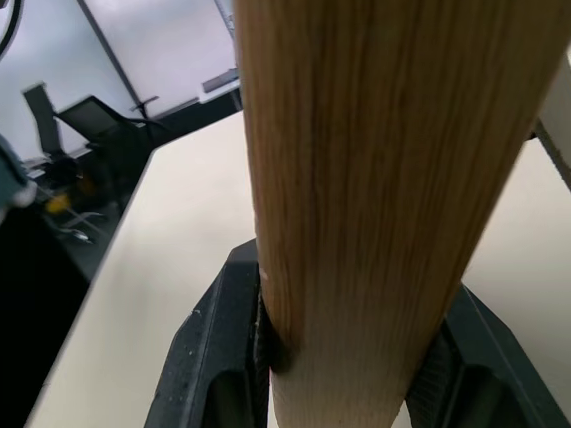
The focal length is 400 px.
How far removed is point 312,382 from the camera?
0.231ft

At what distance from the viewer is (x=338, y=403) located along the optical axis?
0.075 m

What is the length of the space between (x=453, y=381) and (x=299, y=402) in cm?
3.2

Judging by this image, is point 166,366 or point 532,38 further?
point 166,366

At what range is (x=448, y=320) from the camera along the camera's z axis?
0.062 m

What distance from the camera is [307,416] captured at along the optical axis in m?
0.082

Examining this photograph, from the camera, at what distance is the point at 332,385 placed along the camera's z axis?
0.070 m

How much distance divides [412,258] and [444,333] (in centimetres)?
1.8

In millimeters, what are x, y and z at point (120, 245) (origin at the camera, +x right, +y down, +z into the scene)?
(-167, 32, 397)

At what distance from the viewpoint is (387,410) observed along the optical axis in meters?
0.077

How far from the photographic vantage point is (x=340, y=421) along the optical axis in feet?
0.266

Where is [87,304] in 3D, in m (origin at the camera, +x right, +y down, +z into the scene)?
(-0.159, 0.073, 0.313)

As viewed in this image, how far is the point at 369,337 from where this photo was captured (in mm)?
61

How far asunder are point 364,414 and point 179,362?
42 millimetres

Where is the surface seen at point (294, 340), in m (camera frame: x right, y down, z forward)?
(0.002, 0.020, 0.063)

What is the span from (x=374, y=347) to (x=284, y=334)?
0.048ft

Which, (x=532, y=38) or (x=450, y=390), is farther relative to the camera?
(x=450, y=390)

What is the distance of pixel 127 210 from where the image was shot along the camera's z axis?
0.481 metres
